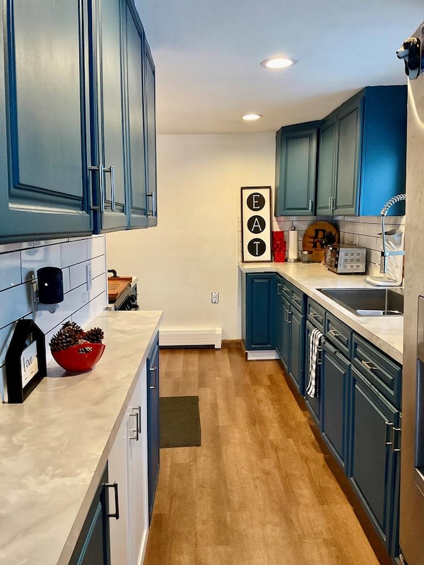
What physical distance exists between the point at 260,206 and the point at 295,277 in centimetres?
135

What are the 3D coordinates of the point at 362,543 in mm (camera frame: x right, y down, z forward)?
(656, 1136, 2045)

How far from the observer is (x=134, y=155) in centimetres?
199

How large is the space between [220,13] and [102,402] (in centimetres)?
165

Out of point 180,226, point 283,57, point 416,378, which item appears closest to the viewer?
point 416,378

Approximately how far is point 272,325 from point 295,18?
2.93 metres

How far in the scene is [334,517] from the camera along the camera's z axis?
87.7 inches

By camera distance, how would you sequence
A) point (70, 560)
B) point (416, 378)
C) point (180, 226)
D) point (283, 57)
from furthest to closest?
point (180, 226)
point (283, 57)
point (416, 378)
point (70, 560)

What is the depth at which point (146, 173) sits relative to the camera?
2348mm

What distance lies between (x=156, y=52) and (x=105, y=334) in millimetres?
1497

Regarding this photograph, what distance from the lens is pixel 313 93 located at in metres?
3.26

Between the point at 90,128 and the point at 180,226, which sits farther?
the point at 180,226

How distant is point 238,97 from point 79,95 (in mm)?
2401

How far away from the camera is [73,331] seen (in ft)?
4.83

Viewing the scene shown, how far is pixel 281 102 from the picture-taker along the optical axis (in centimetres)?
351

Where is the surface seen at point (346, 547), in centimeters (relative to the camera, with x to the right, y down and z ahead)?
(58, 114, 202)

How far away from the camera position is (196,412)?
3.43 m

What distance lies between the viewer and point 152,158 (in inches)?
104

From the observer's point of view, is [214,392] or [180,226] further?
[180,226]

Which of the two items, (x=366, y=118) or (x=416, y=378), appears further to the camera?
(x=366, y=118)

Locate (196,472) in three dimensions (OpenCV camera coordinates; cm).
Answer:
(-9, 107, 263)

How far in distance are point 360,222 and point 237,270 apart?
1.45 meters

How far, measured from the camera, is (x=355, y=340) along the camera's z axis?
7.22 ft
